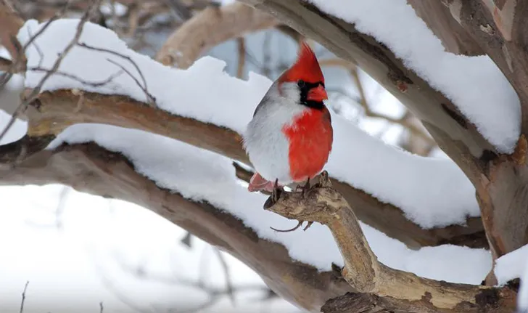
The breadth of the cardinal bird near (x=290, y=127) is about 8.0 cm.
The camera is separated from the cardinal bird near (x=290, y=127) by 93.1 cm.
